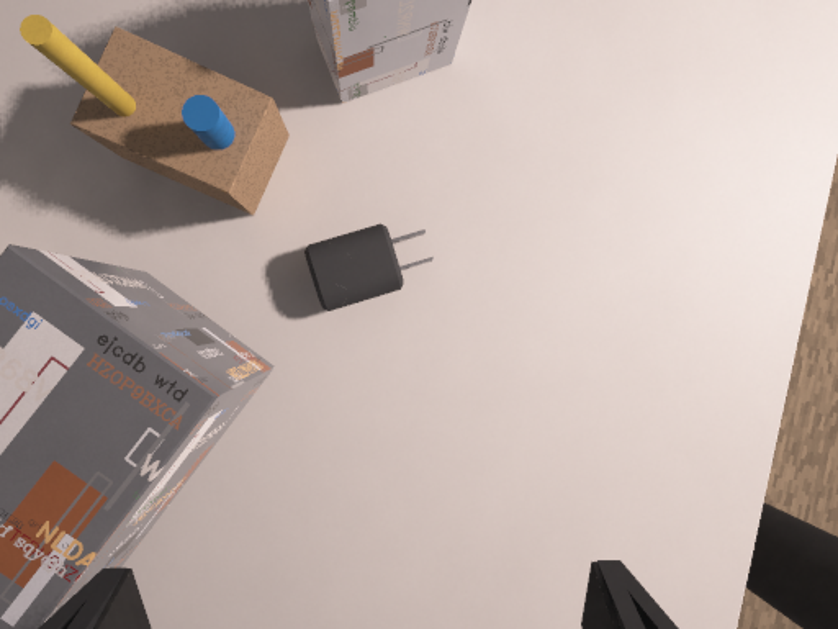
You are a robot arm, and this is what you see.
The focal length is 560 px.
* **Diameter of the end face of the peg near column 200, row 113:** 1.2 cm
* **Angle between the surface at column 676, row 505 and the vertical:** 90 deg
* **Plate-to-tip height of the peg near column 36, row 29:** 5.6 cm
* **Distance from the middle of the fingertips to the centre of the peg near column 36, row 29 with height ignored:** 15.5 cm
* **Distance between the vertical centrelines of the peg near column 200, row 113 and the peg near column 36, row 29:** 3.5 cm
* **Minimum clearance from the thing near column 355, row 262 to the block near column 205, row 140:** 2.9 cm
